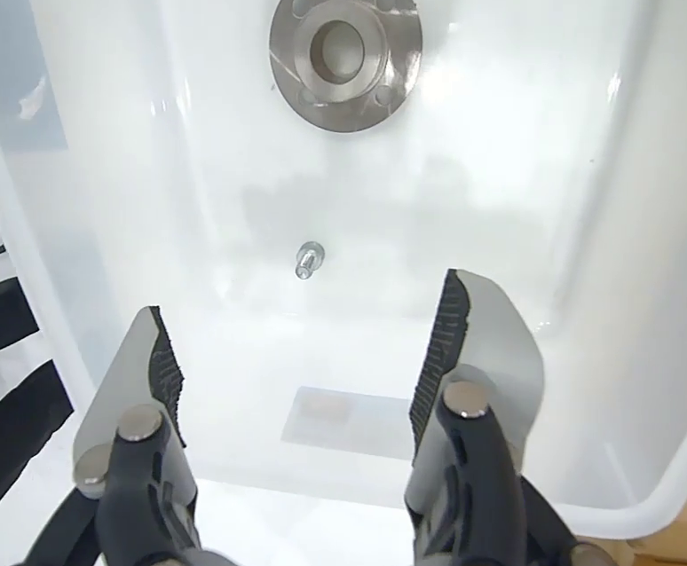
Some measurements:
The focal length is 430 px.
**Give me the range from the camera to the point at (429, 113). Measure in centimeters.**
17.5 cm, roughly.

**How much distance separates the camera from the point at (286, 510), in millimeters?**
Close to 322 mm.

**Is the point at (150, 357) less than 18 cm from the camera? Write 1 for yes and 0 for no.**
1

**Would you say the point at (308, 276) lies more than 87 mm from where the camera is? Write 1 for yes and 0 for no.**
1

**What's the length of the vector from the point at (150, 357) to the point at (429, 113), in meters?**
0.139 m

